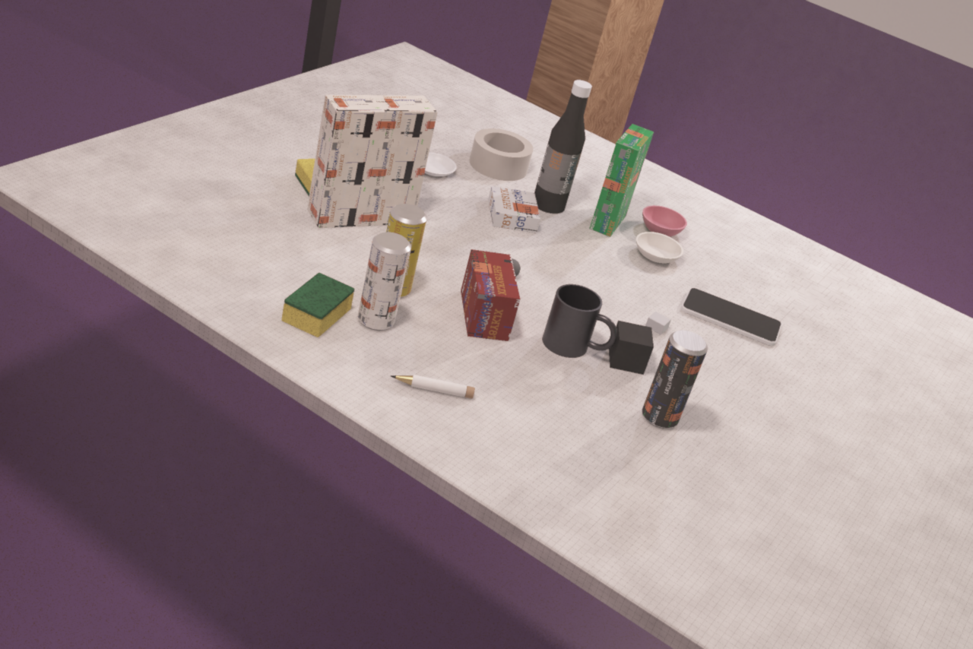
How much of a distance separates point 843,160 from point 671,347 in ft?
10.031

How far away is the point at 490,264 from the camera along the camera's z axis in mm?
1725

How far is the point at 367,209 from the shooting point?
6.120 ft

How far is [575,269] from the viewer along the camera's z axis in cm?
191.9

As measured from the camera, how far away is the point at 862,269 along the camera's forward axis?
2.144 metres

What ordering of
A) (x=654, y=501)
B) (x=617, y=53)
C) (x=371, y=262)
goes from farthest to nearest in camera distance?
(x=617, y=53) > (x=371, y=262) > (x=654, y=501)

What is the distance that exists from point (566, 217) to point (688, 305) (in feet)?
0.958

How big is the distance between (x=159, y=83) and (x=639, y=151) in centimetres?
215.4

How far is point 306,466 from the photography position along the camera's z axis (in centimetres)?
240.0

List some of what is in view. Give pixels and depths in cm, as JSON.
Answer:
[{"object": "bottle", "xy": [563, 153], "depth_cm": 199.1}]

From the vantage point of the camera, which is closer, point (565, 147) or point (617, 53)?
point (565, 147)

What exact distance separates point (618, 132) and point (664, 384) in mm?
1866

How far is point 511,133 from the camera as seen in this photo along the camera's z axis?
7.130 ft

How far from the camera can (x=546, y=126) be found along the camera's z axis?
2351 millimetres

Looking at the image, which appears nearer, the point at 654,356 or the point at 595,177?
the point at 654,356

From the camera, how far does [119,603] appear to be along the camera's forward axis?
6.633 feet

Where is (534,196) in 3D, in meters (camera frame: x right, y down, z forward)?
(0.083, -0.220, 2.033)

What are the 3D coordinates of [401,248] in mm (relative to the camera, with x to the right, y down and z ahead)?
(-114, -102, 1593)
